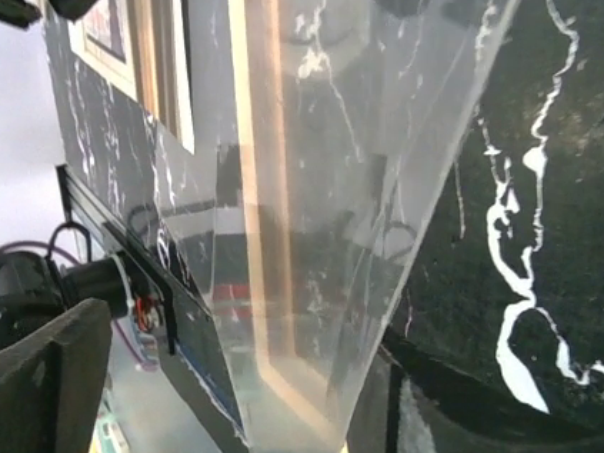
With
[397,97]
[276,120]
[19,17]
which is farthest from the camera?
[19,17]

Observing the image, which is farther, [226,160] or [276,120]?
[226,160]

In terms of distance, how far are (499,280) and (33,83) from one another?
0.735 m

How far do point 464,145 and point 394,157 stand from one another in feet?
0.113

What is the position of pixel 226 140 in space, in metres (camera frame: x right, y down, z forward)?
(-0.043, -0.048, 0.346)

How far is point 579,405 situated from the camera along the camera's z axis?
18.0cm

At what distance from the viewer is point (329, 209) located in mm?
272

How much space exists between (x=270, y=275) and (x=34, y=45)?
1.921 feet

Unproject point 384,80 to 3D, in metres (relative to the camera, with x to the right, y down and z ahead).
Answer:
(0.028, -0.051, 0.220)

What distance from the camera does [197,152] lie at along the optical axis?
38.6 cm

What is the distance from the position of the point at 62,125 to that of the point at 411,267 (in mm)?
652

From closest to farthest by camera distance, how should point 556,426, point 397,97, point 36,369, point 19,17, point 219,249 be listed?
point 556,426, point 36,369, point 397,97, point 19,17, point 219,249

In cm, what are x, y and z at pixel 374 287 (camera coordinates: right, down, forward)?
(2.9, 2.5, 25.6)

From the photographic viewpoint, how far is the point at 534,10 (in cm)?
16.5

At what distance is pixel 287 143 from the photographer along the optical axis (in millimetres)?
288

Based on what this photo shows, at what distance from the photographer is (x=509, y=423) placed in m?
0.072

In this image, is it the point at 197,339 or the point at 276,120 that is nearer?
the point at 276,120

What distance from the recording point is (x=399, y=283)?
0.241m

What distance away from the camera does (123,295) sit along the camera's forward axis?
58.5cm

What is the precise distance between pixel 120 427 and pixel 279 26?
834 mm

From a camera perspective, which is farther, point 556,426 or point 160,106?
point 160,106

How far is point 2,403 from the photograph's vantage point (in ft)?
0.261

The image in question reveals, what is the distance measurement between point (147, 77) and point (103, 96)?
15.0 centimetres
